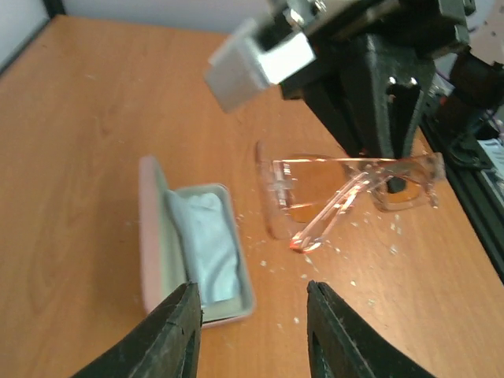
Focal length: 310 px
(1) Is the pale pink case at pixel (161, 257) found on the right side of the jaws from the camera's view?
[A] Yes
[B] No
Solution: B
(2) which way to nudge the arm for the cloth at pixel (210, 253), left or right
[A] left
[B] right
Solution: A
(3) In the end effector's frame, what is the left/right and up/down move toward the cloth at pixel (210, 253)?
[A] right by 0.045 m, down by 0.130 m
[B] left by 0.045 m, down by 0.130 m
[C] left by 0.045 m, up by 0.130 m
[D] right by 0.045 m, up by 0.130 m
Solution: B
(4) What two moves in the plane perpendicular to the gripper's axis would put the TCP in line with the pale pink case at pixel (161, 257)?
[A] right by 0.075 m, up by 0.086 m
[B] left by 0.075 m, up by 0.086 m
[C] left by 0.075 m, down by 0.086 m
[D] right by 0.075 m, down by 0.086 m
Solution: C
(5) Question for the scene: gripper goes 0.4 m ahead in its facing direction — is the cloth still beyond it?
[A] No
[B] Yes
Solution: A
